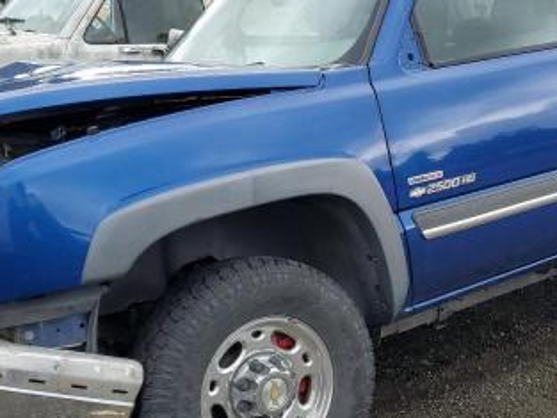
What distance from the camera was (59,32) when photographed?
6.99 meters

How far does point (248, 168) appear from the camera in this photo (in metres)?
2.58

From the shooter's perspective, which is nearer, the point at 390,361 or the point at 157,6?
the point at 390,361

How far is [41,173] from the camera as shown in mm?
2362

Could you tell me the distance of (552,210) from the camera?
3.26 metres

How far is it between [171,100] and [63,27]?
15.4 feet

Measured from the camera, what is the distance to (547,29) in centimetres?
345

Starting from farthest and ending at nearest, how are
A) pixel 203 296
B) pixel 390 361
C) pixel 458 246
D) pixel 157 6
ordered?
pixel 157 6 > pixel 390 361 > pixel 458 246 > pixel 203 296

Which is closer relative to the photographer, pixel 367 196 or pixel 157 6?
pixel 367 196

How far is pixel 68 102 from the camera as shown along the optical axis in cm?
250

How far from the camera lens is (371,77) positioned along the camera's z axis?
290 centimetres

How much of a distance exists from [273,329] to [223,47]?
1.58 m

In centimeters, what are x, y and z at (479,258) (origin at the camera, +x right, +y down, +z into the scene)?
(77, 19, 312)

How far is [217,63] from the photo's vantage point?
355cm

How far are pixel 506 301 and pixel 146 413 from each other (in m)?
2.77

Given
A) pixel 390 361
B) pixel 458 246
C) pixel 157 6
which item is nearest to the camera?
pixel 458 246

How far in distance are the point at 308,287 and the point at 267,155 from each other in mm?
446

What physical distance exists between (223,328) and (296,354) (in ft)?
1.09

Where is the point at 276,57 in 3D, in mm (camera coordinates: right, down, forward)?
(-1, -599, 3347)

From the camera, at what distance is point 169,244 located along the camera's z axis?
2.71 meters

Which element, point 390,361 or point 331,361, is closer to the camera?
point 331,361

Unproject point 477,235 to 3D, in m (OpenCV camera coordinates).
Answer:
(0.75, 0.10, 3.06)

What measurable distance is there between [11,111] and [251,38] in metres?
1.41
